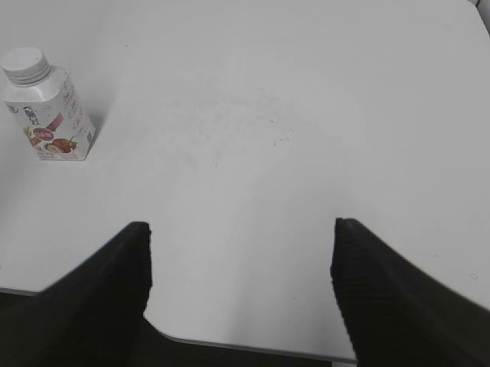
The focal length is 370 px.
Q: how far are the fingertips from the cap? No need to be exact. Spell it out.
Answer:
Thirty-four centimetres
